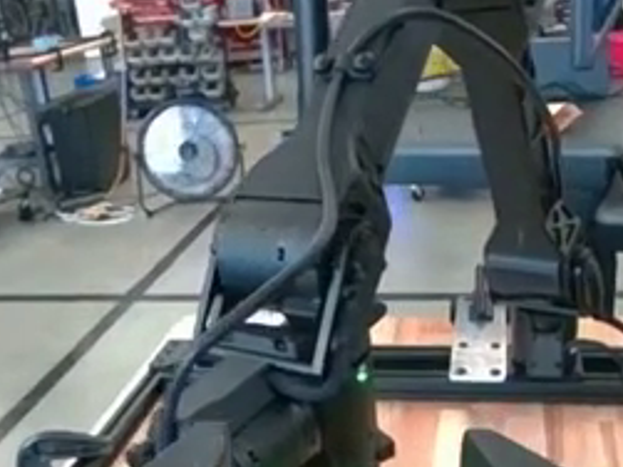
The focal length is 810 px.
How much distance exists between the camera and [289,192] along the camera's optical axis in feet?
1.225

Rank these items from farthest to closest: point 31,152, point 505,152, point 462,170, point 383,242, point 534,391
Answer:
point 31,152 → point 462,170 → point 534,391 → point 505,152 → point 383,242

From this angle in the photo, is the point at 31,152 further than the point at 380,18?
Yes

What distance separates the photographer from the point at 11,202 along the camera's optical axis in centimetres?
500.3

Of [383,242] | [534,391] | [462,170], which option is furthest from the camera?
[462,170]

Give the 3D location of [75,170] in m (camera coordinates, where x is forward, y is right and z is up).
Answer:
(4.873, -1.429, 0.374)

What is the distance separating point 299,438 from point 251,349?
46 mm

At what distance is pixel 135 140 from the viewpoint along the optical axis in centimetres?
507.6

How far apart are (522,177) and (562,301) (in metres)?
0.147

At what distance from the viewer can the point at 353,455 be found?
0.391 metres

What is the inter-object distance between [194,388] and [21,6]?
17.913 ft

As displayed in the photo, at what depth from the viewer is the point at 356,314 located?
35.4 cm

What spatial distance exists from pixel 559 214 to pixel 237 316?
1.226 ft

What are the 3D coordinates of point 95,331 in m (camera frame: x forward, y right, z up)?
(3.301, -0.903, -0.411)

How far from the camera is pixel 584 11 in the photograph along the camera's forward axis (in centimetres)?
121.9

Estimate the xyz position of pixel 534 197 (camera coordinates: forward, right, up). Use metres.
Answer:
(0.624, 0.169, 0.026)

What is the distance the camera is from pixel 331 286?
35.2cm

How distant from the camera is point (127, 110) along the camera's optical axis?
16.988ft

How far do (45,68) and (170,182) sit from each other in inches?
45.01

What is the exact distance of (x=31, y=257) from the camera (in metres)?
4.220

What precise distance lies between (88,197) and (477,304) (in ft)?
14.574

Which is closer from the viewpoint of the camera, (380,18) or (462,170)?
(380,18)

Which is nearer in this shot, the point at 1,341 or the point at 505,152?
the point at 505,152
